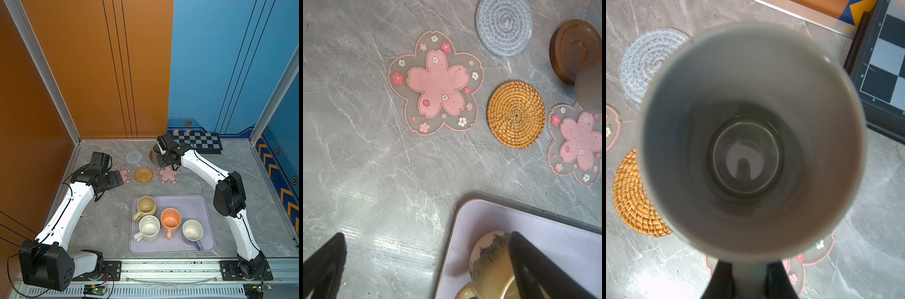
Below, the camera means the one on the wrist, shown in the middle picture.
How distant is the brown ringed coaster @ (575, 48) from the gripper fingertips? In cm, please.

40.3

